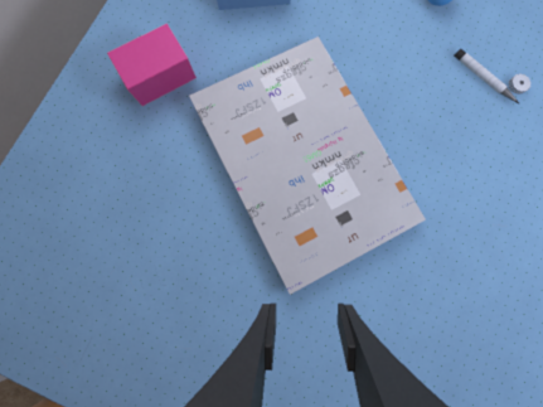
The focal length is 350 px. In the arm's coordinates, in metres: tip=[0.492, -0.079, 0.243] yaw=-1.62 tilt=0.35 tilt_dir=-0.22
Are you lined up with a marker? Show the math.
Marker: at (484, 74)
Where the gripper would land: (284, 273)
Offset right in the image ≈ 0.245 m
Offset up in the image ≈ 0.235 m
Image right, in the arm's axes = (cos(yaw), sin(yaw)) = (cos(-1.62), sin(-1.62)) = (-0.049, -0.999)
Image up, in the arm's axes = (-sin(yaw), cos(yaw)) = (0.999, -0.049)
Move = offset right × image right + offset up × image up = 0.245 × (-0.049, -0.999) + 0.235 × (0.999, -0.049) = (0.223, -0.256) m
New position = tip + move = (0.492, -0.079) + (0.223, -0.256) = (0.715, -0.335) m
Distance to move = √(0.223² + (-0.256)²) = 0.340 m
Lined up (within 0.02 m)? 0.340 ≥ 0.02, so no
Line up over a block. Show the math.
Block: at (153, 64)
Where the gripper would land: (284, 273)
Offset right in the image ≈ -0.143 m
Offset up in the image ≈ 0.219 m
Image right, in the arm's axes = (cos(yaw), sin(yaw)) = (cos(-1.62), sin(-1.62)) = (-0.049, -0.999)
Image up, in the arm's axes = (-sin(yaw), cos(yaw)) = (0.999, -0.049)
Move = offset right × image right + offset up × image up = -0.143 × (-0.049, -0.999) + 0.219 × (0.999, -0.049) = (0.226, 0.132) m
New position = tip + move = (0.492, -0.079) + (0.226, 0.132) = (0.718, 0.053) m
Distance to move = √(0.226² + 0.132²) = 0.262 m
Lined up already (within 0.02 m)? 0.262 ≥ 0.02, so no
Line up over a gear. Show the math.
Gear: at (519, 83)
Where the gripper would land: (284, 273)
Offset right in the image ≈ 0.289 m
Offset up in the image ≈ 0.225 m
Image right, in the arm's axes = (cos(yaw), sin(yaw)) = (cos(-1.62), sin(-1.62)) = (-0.049, -0.999)
Image up, in the arm's axes = (-sin(yaw), cos(yaw)) = (0.999, -0.049)
Move = offset right × image right + offset up × image up = 0.289 × (-0.049, -0.999) + 0.225 × (0.999, -0.049) = (0.211, -0.300) m
New position = tip + move = (0.492, -0.079) + (0.211, -0.300) = (0.703, -0.379) m
Distance to move = √(0.211² + (-0.300)²) = 0.367 m
Lined up already (within 0.02 m)? 0.367 ≥ 0.02, so no
